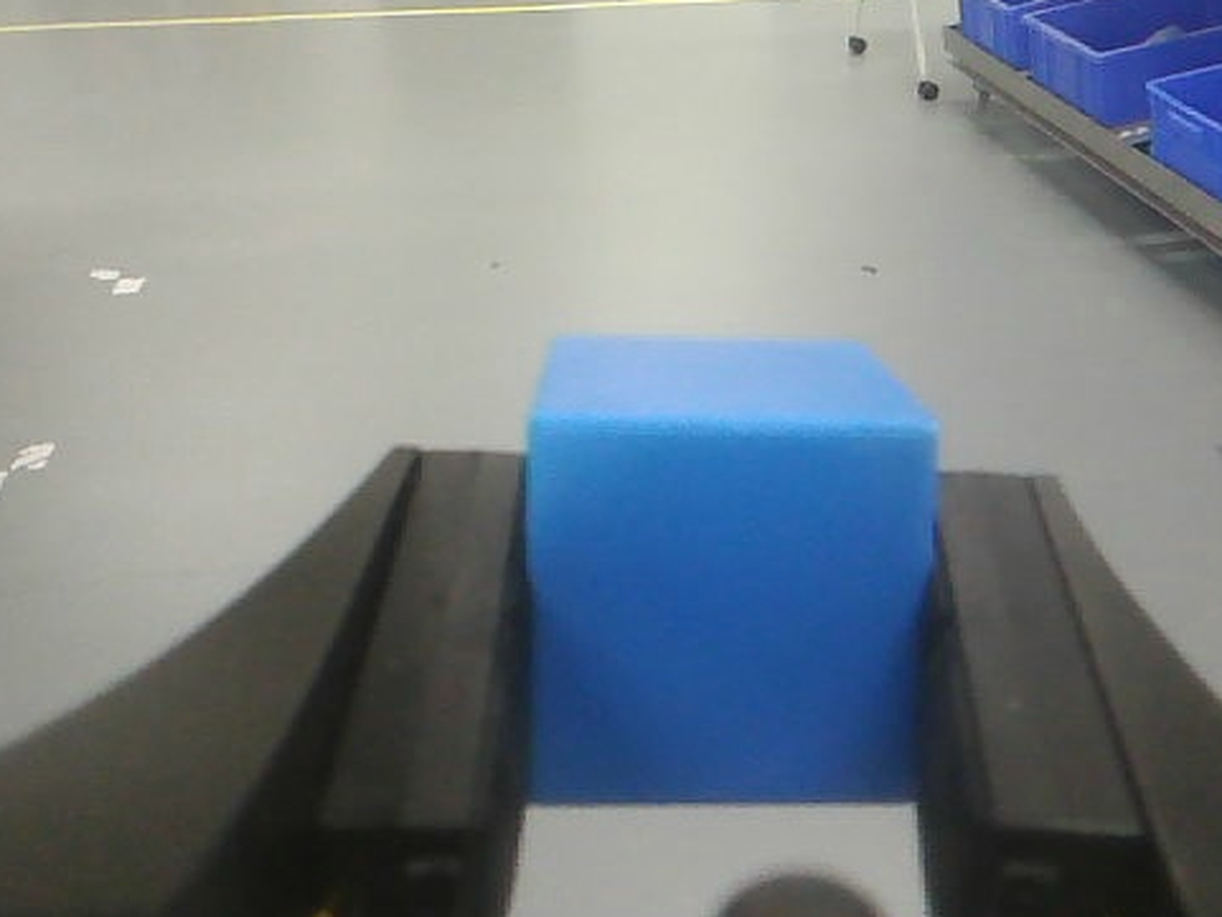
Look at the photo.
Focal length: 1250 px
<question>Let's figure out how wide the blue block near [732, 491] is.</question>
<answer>Approximately 1.3 inches.</answer>
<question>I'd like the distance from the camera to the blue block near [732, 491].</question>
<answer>Approximately 3.9 inches.</answer>
